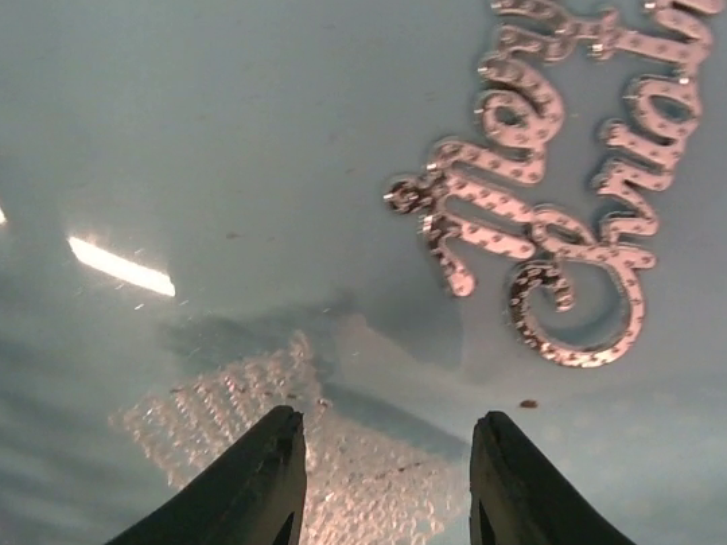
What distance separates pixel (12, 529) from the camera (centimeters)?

11.3 cm

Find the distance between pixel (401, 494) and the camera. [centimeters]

11.7 cm

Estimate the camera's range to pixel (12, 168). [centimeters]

8.3 cm

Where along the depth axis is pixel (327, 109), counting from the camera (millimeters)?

83 mm

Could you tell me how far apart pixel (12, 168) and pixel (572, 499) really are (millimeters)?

93 mm

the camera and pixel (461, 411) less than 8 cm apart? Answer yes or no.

no

